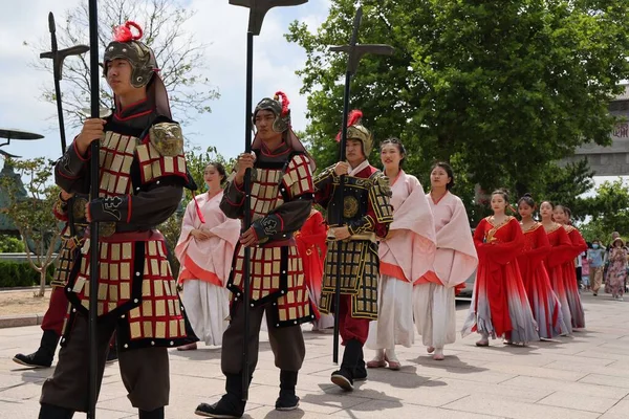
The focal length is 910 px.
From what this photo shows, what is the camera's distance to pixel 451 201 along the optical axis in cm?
877

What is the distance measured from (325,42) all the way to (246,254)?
20107 millimetres

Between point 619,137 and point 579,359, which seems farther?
point 619,137

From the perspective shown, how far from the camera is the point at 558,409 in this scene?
5738 millimetres

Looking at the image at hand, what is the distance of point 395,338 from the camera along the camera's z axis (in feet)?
24.8

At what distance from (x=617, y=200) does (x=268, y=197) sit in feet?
107

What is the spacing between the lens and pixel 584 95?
22.6 meters

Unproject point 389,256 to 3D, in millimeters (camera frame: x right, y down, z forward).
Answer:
(629, 392, 7672)

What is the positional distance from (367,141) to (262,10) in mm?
1883

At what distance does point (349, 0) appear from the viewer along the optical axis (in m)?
24.5

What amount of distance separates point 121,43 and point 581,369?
534 centimetres

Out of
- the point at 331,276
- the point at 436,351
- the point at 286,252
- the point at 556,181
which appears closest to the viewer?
the point at 286,252

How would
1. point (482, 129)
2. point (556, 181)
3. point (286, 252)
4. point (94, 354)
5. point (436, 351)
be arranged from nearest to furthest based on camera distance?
point (94, 354)
point (286, 252)
point (436, 351)
point (482, 129)
point (556, 181)

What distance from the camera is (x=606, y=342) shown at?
418 inches

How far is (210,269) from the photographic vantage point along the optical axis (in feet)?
28.7

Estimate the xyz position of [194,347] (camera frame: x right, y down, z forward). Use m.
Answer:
(-1.13, 1.30, 8.60)

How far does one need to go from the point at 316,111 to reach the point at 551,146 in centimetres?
623

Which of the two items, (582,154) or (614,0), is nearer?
(614,0)

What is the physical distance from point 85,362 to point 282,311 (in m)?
1.80

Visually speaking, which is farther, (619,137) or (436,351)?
(619,137)

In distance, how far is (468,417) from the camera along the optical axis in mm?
5395

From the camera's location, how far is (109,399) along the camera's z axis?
223 inches

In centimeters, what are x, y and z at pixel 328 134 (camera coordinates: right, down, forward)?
(38, -199, 2423)
